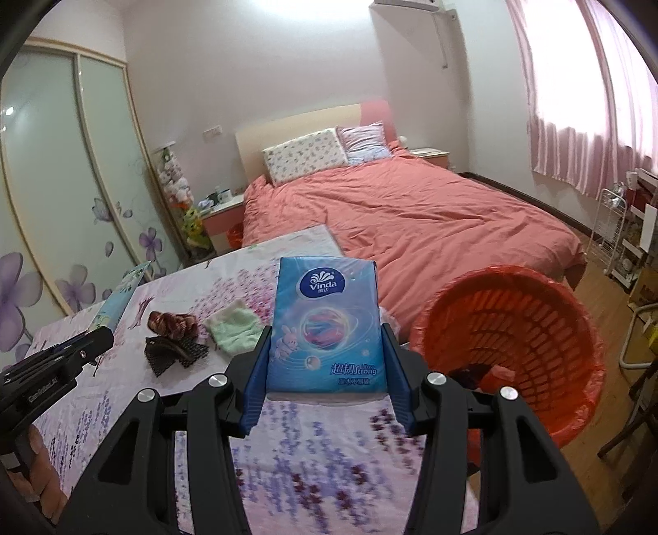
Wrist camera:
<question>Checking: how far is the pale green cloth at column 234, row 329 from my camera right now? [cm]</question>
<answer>It's 31.4cm away.</answer>
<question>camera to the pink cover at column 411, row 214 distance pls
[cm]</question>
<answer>Approximately 110.0cm.</answer>
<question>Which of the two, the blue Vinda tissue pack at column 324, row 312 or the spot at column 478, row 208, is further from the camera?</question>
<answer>That's the spot at column 478, row 208.</answer>
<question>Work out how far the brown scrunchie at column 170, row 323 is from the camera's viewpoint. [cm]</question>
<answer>The depth is 27.6cm.</answer>
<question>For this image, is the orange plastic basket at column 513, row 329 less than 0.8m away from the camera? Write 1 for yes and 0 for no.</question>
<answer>1</answer>
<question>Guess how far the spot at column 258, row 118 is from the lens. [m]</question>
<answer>Roughly 1.926m from the viewpoint.</answer>
